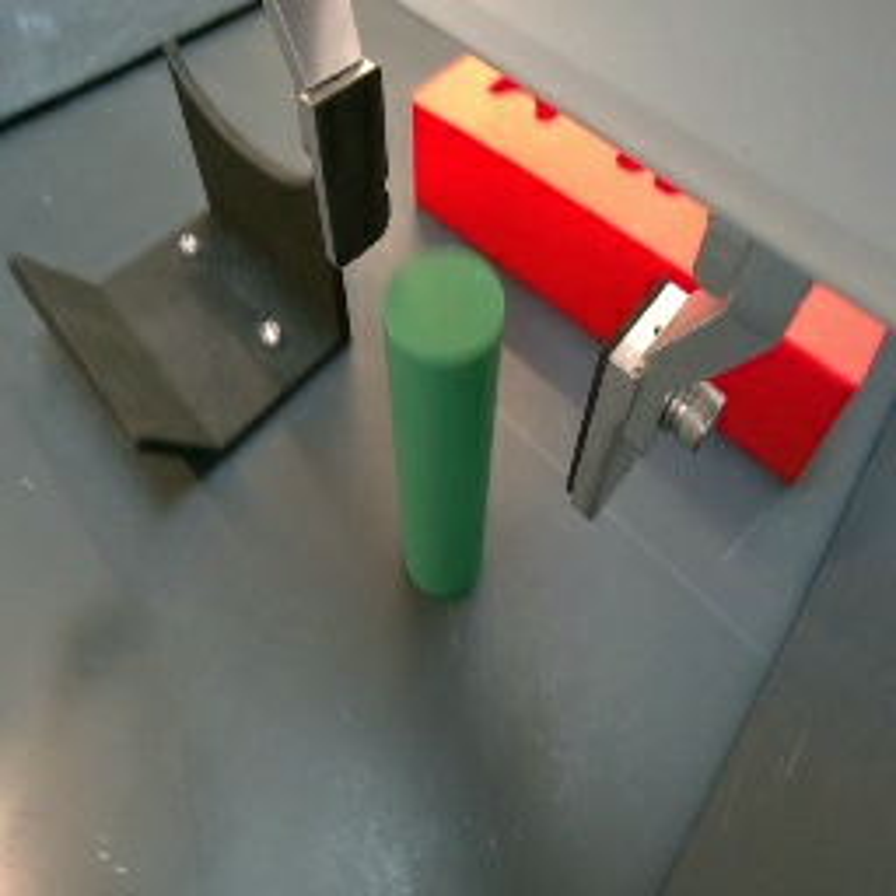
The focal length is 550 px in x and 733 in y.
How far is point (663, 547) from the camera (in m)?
0.22
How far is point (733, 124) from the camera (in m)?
0.06
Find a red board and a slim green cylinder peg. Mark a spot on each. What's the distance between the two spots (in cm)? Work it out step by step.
Red board: at (551, 204), depth: about 25.8 cm
Slim green cylinder peg: at (446, 306), depth: about 14.3 cm
Difference in the image plane: about 7.8 cm
Depth difference = 25.8 - 14.3 = 11.5 cm
Total distance = sqrt(difference in the image plane^2 + depth difference^2) = sqrt(7.8^2 + 11.5^2) = 13.9 cm
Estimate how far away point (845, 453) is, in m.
0.24
